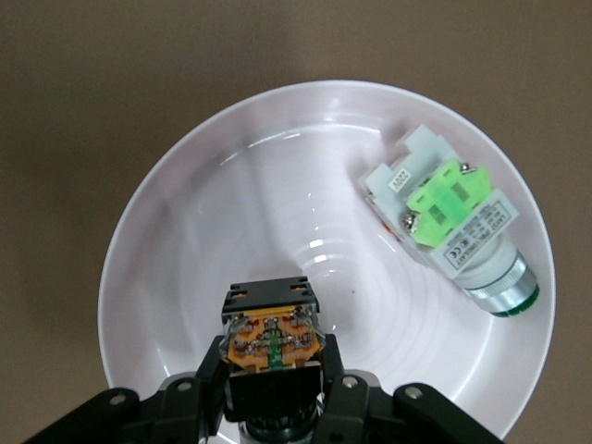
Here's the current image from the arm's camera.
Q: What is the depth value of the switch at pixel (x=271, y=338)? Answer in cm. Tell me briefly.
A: 12.6 cm.
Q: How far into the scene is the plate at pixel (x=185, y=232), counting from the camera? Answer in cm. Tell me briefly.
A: Close to 14.5 cm.
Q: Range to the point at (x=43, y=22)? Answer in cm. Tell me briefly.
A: 13.4 cm or so.
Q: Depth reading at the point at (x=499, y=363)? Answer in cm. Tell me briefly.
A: Estimated at 16.4 cm.
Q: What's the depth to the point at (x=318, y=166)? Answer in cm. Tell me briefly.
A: 14.9 cm or so.
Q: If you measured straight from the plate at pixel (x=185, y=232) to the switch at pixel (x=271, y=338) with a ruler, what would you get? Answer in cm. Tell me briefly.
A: About 5.5 cm.
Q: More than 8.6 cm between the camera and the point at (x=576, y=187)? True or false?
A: true
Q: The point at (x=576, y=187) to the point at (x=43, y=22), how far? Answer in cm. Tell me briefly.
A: My estimate is 23.8 cm.
